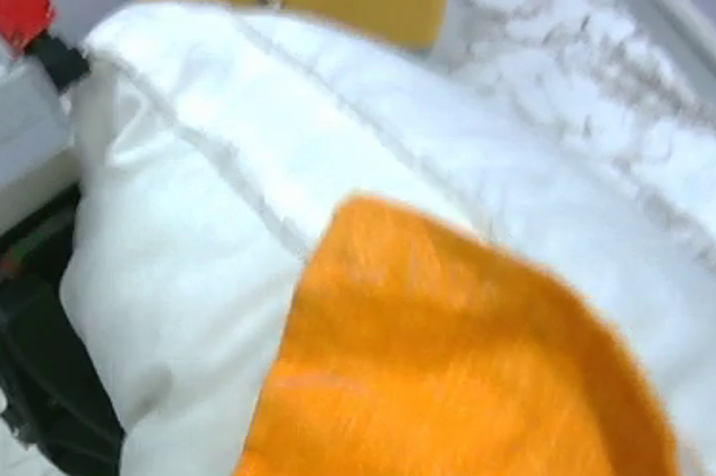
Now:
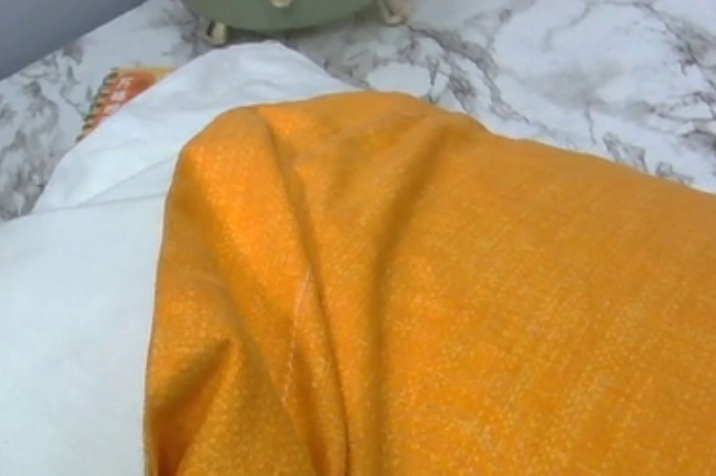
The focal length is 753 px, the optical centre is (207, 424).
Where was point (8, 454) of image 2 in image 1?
out of view
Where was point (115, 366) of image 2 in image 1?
out of view
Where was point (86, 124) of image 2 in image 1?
hidden
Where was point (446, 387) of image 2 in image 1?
out of view
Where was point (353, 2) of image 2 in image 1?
hidden
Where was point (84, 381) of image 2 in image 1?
out of view
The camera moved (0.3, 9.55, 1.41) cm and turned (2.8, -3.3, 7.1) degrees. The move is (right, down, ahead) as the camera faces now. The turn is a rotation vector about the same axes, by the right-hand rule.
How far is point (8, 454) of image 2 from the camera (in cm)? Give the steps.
Match in image 1: out of view, so can't triangulate
Estimated depth ~ 19.3 cm
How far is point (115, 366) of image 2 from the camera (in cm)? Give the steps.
Match in image 1: out of view, so can't triangulate
Estimated depth ~ 19.0 cm
